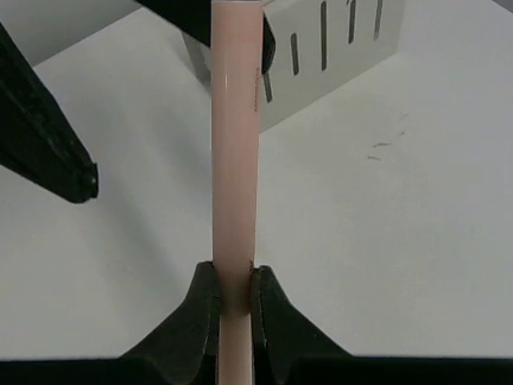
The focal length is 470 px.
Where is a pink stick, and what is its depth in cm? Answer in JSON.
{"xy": [235, 19], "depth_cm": 10.9}
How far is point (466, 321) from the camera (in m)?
0.350
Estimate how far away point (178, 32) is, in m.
0.559
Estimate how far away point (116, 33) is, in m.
0.577
